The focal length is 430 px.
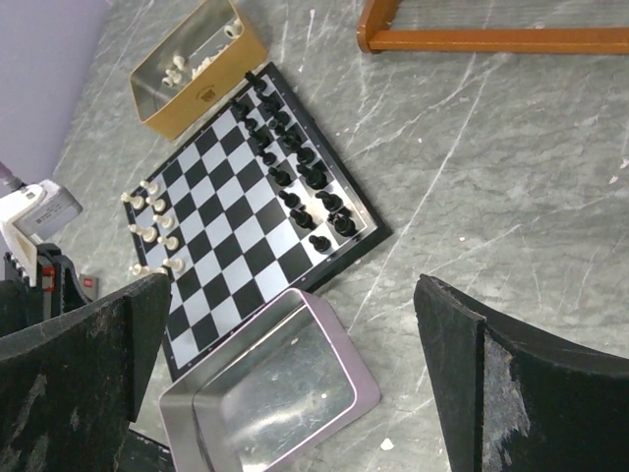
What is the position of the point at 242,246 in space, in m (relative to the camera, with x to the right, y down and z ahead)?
(-0.078, 0.011, 0.461)

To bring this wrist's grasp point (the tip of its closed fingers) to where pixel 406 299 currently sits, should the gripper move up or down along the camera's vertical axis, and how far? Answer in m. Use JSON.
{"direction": "down", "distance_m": 0.037}

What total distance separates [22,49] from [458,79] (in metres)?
0.73

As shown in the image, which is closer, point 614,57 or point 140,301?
point 140,301

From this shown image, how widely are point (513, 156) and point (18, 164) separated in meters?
0.77

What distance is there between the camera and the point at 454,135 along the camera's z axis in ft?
1.30

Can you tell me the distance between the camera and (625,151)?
1.062 feet

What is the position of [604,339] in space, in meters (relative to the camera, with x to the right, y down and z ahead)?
(0.202, 0.072, 0.297)

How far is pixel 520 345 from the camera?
0.08 m

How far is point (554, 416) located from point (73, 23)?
3.206 feet

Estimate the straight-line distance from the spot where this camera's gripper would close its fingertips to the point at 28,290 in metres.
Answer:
0.25

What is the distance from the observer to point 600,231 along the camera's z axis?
317mm

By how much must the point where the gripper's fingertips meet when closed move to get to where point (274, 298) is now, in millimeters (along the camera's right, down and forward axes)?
(-31, 44, 274)

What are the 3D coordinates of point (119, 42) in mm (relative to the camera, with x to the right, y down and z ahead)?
(-357, -353, 767)

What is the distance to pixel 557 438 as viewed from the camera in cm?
6.5

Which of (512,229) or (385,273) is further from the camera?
(385,273)

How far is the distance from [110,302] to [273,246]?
1.079ft

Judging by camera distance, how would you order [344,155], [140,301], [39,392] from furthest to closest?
[344,155] → [140,301] → [39,392]

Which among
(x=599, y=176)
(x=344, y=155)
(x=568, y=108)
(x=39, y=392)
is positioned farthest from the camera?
(x=344, y=155)

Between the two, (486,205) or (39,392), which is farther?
(486,205)

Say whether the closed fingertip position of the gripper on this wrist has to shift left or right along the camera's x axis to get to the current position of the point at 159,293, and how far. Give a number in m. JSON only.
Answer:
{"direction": "left", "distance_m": 0.044}

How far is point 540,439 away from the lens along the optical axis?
70 mm

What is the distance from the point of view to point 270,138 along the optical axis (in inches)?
19.15

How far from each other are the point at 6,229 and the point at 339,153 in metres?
0.30

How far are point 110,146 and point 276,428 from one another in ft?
1.72

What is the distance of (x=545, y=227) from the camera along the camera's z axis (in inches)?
13.23

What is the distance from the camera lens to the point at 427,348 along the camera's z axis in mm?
137
